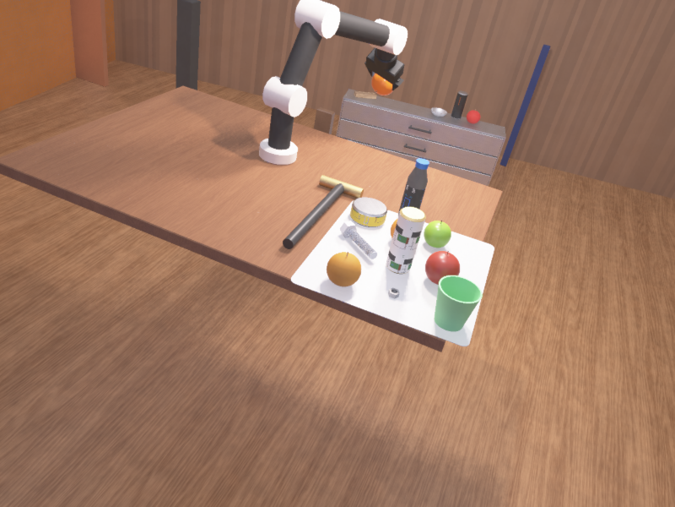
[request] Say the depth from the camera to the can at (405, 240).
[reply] I'd say 1.14 metres.
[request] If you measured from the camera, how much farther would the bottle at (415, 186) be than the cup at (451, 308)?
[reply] 0.30 metres farther.
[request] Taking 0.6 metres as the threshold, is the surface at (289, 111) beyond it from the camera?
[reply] yes
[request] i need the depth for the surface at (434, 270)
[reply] The camera is 1.14 metres from the surface at (434, 270).
